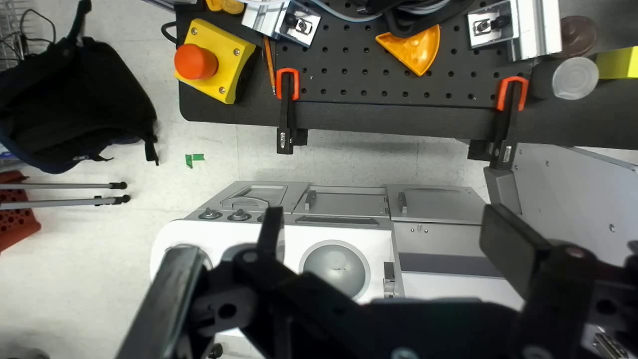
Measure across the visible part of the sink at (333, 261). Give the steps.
Physical span: about 15.8 cm
Endpoints: (309, 248), (370, 281)
Apparent span = sqrt((370 - 309)^2 + (281 - 248)^2) = 69 px
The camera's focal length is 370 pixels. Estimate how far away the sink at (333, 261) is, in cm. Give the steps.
Depth = focal length * physical span / apparent span = 370 * 15.8 / 69 = 84.7 cm
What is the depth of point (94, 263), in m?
1.598
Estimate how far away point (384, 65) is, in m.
0.460
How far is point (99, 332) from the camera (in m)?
1.696
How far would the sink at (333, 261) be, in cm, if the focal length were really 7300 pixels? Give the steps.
Depth = focal length * physical span / apparent span = 7300 * 15.8 / 69 = 1671.6 cm
